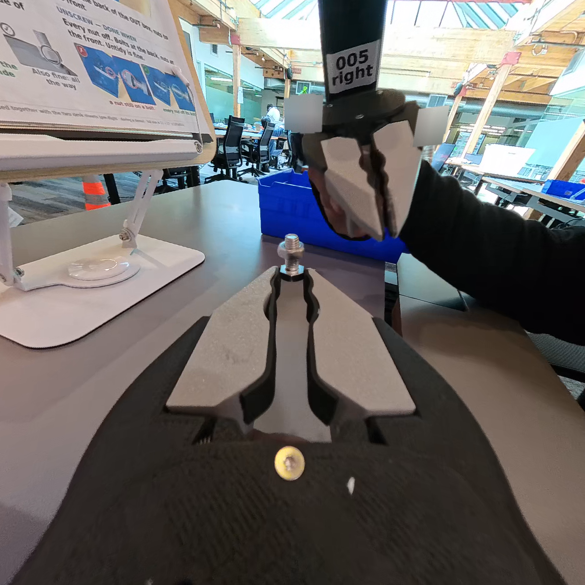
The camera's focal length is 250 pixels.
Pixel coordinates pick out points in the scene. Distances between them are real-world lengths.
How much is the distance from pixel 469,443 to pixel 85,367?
Around 256 millimeters.

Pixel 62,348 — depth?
Around 213 millimeters.

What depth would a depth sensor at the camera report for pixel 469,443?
Around 57 millimeters.

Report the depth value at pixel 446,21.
Around 4757 millimeters.

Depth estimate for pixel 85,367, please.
Around 200 millimeters.

